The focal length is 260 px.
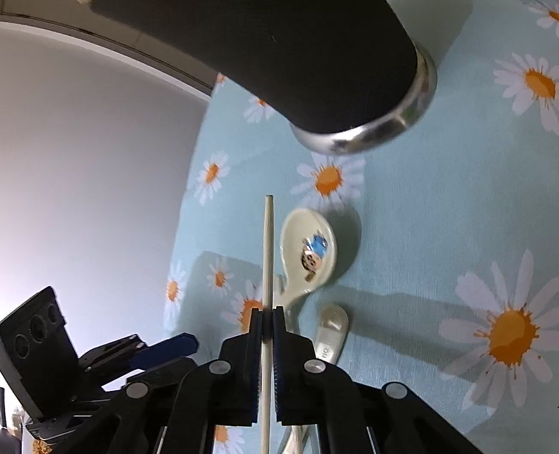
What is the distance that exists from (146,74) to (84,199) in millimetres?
843

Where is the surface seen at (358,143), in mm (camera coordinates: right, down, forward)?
(47, -51, 147)

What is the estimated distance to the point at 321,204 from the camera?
0.16 meters

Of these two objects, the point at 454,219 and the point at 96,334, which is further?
the point at 96,334

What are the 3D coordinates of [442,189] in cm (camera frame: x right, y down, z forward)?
(8.0, -2.0, 11.0)

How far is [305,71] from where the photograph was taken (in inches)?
4.25

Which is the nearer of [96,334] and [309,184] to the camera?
[309,184]

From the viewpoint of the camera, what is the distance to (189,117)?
1.48 meters

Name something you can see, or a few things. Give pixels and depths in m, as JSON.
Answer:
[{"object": "cartoon spoon", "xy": [308, 249], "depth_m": 0.152}]

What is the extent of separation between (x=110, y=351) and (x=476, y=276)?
0.27 m

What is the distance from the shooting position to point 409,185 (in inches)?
4.86

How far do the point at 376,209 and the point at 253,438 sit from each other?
0.17 meters

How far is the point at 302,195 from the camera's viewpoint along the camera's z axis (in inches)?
6.80

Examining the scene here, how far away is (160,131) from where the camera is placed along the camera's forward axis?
1.33m

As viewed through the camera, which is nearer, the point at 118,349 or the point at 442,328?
the point at 442,328

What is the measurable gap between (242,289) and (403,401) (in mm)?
146

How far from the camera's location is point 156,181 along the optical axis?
4.273 feet

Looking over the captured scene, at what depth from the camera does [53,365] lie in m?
0.13
